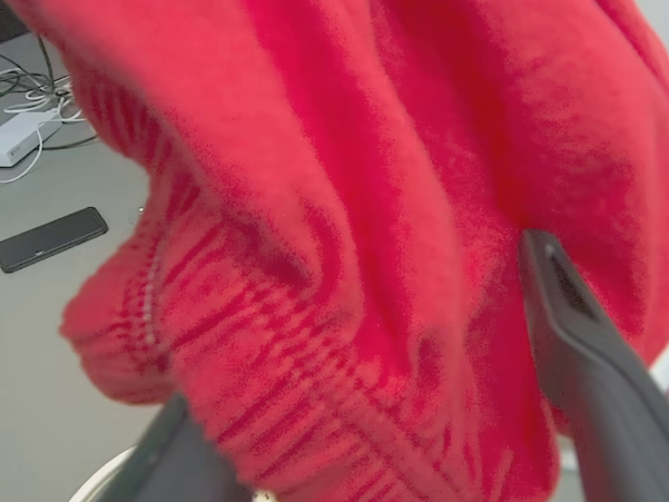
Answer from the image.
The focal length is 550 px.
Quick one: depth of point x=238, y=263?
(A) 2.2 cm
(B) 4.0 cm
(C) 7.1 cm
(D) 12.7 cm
(C) 7.1 cm
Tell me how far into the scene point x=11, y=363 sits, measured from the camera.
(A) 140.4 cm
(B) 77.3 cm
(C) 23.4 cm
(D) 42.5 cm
(B) 77.3 cm
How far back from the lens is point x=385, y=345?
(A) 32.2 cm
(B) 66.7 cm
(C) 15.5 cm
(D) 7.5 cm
(D) 7.5 cm
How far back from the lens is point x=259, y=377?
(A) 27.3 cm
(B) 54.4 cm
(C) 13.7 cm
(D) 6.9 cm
(D) 6.9 cm
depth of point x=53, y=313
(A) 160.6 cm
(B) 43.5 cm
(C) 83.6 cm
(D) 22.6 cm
(C) 83.6 cm
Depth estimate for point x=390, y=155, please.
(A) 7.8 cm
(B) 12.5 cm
(A) 7.8 cm
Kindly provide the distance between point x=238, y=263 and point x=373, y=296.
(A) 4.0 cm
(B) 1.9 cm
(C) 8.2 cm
(B) 1.9 cm
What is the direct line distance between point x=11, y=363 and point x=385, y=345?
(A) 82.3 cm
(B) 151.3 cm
(A) 82.3 cm
